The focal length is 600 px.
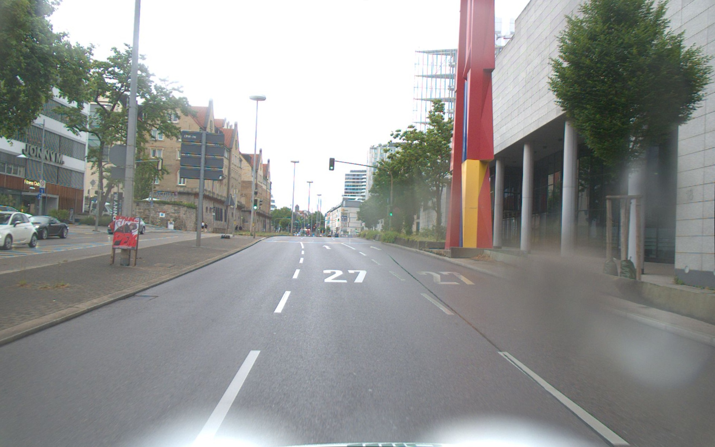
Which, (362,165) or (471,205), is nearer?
(471,205)

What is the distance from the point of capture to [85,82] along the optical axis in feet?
107

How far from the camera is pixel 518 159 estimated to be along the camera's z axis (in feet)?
156

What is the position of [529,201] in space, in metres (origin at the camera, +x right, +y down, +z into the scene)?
(10.77, -1.12, 38.94)

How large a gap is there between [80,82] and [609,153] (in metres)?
28.2

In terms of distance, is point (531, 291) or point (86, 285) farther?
point (531, 291)

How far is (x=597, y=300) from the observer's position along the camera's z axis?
1180cm

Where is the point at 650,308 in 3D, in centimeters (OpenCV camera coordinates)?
(508, 150, 1065)

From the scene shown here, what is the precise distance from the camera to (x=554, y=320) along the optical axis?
9.78 m

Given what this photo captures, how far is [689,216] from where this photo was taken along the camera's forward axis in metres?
19.0

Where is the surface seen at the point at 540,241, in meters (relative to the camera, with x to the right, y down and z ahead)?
(13.46, 1.58, 45.66)

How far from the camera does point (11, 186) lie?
57.1 metres

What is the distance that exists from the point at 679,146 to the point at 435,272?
8958mm

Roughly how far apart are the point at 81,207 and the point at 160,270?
205 feet

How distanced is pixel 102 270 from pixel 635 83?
528 inches

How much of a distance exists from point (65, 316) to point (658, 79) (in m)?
12.8

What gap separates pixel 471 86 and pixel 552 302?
1716 centimetres

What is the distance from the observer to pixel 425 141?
4155cm

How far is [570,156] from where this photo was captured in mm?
31556

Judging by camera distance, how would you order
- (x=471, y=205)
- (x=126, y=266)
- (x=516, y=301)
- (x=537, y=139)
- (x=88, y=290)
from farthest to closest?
(x=537, y=139) > (x=471, y=205) > (x=126, y=266) > (x=516, y=301) > (x=88, y=290)

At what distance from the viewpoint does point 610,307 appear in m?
11.1

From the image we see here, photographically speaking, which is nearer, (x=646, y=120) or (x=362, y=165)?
(x=646, y=120)

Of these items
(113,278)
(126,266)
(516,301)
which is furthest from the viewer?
(126,266)
